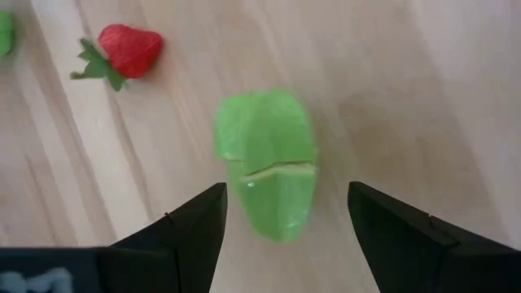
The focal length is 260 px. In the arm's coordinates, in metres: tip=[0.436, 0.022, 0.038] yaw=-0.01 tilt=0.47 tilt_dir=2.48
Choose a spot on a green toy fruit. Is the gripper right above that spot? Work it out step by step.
Green toy fruit: pixel (264, 163)
Where the gripper would land: (288, 191)
Error right in the picture ≈ -0.009 m
Error up in the picture ≈ 0.012 m
Picture right, in the arm's axes = (cos(yaw), sin(yaw)) = (cos(-0.01), sin(-0.01)) = (1.000, -0.010)
Picture up, in the arm's axes = (-sin(yaw), cos(yaw)) = (0.010, 1.000)
Move = error right × picture right + error up × picture up = -0.009 × (1.000, -0.010) + 0.012 × (0.010, 1.000) = (-0.009, 0.012) m
New position = tip + move = (0.436, 0.022) + (-0.009, 0.012) = (0.427, 0.034) m
Distance to move = √((-0.009)² + 0.012²) = 0.015 m
Lined up (within 0.02 m)? 0.015 < 0.02, so yes
